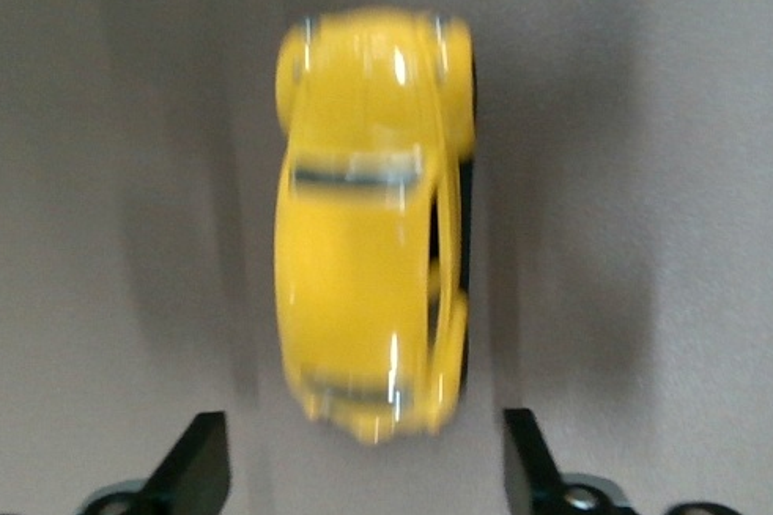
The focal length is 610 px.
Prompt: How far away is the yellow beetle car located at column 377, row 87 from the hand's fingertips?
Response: 93 mm

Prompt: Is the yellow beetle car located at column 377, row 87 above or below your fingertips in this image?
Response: above

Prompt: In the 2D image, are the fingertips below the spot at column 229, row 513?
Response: no

